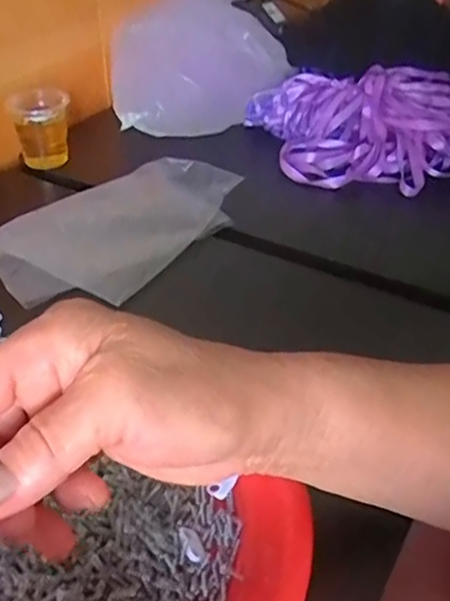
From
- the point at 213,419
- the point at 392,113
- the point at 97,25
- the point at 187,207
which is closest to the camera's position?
the point at 213,419

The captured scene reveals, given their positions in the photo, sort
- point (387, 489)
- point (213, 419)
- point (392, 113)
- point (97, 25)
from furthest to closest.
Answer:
point (97, 25)
point (392, 113)
point (387, 489)
point (213, 419)

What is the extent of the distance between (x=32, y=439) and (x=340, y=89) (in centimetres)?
57.3

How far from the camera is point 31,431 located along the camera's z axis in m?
0.213

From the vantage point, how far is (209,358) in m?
0.232

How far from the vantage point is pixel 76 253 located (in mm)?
504

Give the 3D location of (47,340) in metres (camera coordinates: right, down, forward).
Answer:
(-0.062, 0.014, 0.219)

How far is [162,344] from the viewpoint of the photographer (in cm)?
22.2

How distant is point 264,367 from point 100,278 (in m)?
0.262

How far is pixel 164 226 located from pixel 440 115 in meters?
0.303

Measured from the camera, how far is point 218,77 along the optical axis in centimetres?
67.7

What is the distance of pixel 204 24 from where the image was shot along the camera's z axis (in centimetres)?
69.1

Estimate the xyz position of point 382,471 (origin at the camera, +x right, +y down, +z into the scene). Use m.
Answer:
(0.067, 0.073, 0.276)

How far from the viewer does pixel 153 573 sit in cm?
29.2

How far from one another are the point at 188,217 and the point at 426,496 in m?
0.351

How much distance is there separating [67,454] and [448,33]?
2.319 ft

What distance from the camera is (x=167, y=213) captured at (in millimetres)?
574

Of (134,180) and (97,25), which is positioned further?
(97,25)

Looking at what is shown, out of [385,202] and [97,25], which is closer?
[385,202]

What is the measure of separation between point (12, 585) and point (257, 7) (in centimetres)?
72.0

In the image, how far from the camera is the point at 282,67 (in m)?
0.726

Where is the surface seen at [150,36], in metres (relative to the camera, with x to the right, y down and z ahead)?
(-0.084, -0.294, 0.698)
